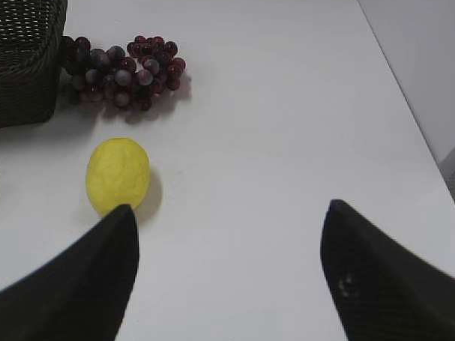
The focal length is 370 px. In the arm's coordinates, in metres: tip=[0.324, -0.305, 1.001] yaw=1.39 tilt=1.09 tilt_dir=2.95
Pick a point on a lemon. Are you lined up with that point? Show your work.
Lemon: at (118, 176)
Where the gripper would land, going straight down: below the picture
Gap right in the picture ≈ -0.102 m
Gap up in the picture ≈ 0.147 m
Picture right, in the arm's axes = (cos(yaw), sin(yaw)) = (cos(1.39), sin(1.39)) = (0.180, 0.984)
Picture up, in the arm's axes = (-sin(yaw), cos(yaw)) = (-0.984, 0.180)
Move = gap right * picture right + gap up * picture up = -0.102 * (0.180, 0.984) + 0.147 * (-0.984, 0.180) = (-0.163, -0.074) m
Goal = tip + move = (0.324, -0.305) + (-0.163, -0.074) = (0.161, -0.379) m
Distance to move = sqrt((-0.163)^2 + (-0.074)^2) = 0.179 m
Lined up (within 0.02 m)? 0.179 >= 0.02, so no
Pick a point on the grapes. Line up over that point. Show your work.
Grapes: at (123, 73)
Where the gripper would land, going straight down: below the picture
Gap right in the picture ≈ -0.119 m
Gap up in the picture ≈ 0.287 m
Picture right, in the arm's axes = (cos(yaw), sin(yaw)) = (cos(1.39), sin(1.39)) = (0.180, 0.984)
Picture up, in the arm's axes = (-sin(yaw), cos(yaw)) = (-0.984, 0.180)
Move = gap right * picture right + gap up * picture up = -0.119 * (0.180, 0.984) + 0.287 * (-0.984, 0.180) = (-0.304, -0.065) m
Goal = tip + move = (0.324, -0.305) + (-0.304, -0.065) = (0.020, -0.370) m
Distance to move = sqrt((-0.304)^2 + (-0.065)^2) = 0.311 m
Lined up before moving (within 0.02 m)? 0.311 >= 0.02, so no
